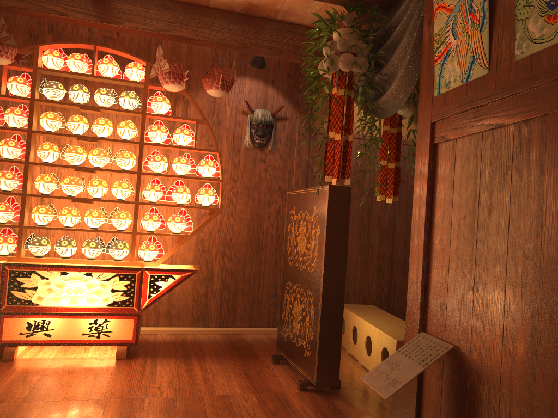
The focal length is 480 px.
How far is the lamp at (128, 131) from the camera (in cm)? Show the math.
Endpoints: (116, 130), (137, 130)
Actual size ≈ 15.5 cm
Apparent size = 137 - 116 = 21 px
Depth = focal length * actual size / apparent size = 480 * 15.5 / 21 = 354.3 cm
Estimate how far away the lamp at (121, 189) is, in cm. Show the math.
Endpoints: (113, 195), (132, 183)
Actual size ≈ 16.1 cm
Apparent size = sqrt((132 - 113)^2 + (195 - 183)^2) = 22 px
Depth = focal length * actual size / apparent size = 480 * 16.1 / 22 = 351.3 cm
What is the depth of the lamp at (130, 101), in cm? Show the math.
Endpoints: (118, 100), (140, 100)
Actual size ≈ 16.4 cm
Apparent size = 140 - 118 = 22 px
Depth = focal length * actual size / apparent size = 480 * 16.4 / 22 = 357.8 cm
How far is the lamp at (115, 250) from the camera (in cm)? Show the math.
Endpoints: (109, 241), (126, 255)
Actual size ≈ 16.3 cm
Apparent size = sqrt((126 - 109)^2 + (255 - 241)^2) = 22 px
Depth = focal length * actual size / apparent size = 480 * 16.3 / 22 = 355.6 cm
